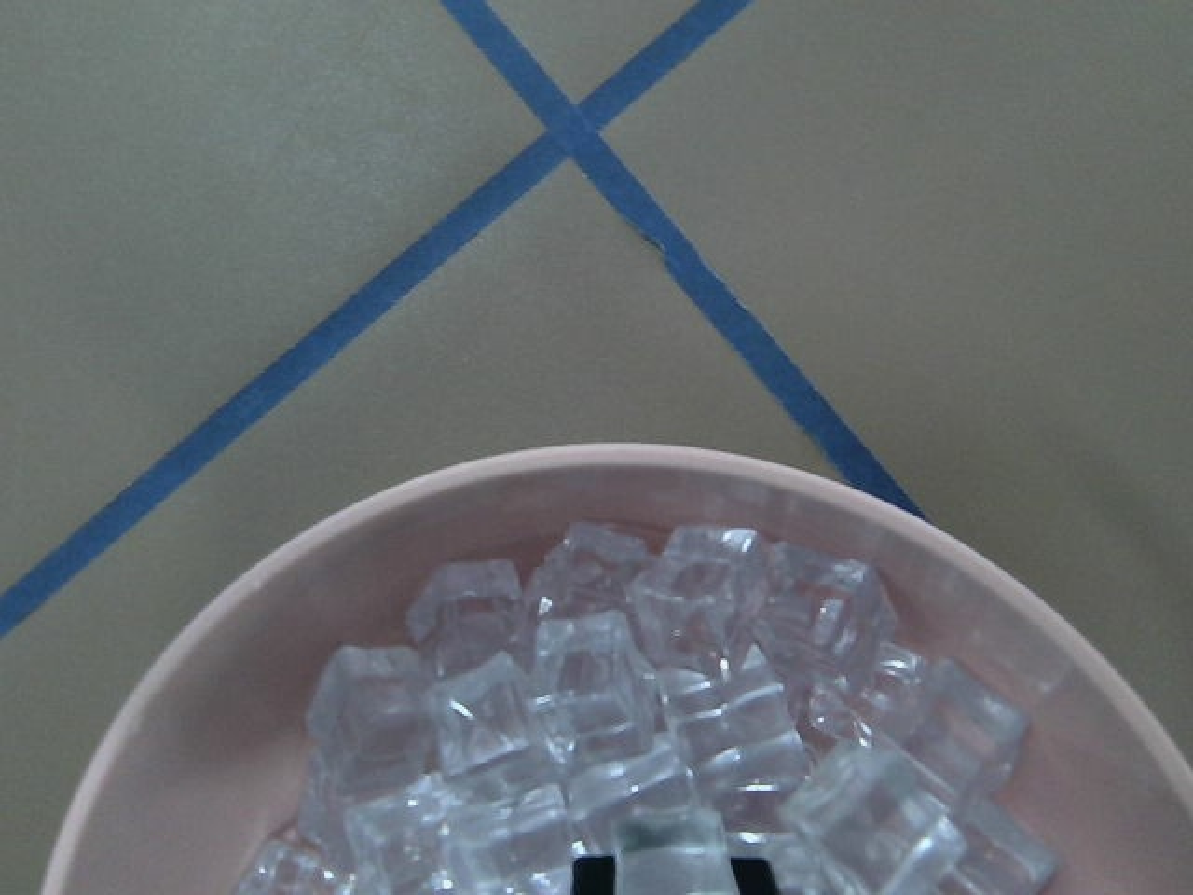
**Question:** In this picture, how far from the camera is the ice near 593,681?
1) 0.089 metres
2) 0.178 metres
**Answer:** 2

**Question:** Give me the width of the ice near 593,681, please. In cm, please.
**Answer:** 2.5 centimetres

